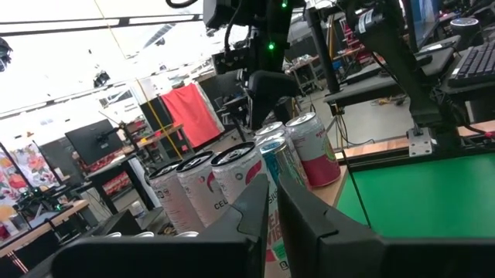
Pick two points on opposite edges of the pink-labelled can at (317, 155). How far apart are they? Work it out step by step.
True size ≈ 12.9 cm
Edges: (300, 115), (329, 184)
Size in pixels = sqrt((329 - 300)^2 + (184 - 115)^2) = 75 px
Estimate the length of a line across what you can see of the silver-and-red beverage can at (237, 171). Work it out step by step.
True size ≈ 5.2 cm
Edges: (218, 182), (262, 159)
Size in pixels = sqrt((262 - 218)^2 + (182 - 159)^2) = 50 px
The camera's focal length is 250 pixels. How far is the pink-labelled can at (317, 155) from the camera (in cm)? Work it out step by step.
Distance = focal length * true size / size in pixels = 250 * 12.9 / 75 = 43.0 cm
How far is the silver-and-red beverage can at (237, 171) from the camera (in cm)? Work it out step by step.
Distance = focal length * true size / size in pixels = 250 * 5.2 / 50 = 26.0 cm
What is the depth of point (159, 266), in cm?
3.5
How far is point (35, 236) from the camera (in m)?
2.03
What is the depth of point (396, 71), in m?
0.54
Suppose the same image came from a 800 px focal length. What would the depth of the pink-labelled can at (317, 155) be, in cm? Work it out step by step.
Distance = focal length * true size / size in pixels = 800 * 12.9 / 75 = 137.6 cm
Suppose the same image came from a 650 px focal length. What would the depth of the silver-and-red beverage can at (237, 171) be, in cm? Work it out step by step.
Distance = focal length * true size / size in pixels = 650 * 5.2 / 50 = 67.6 cm
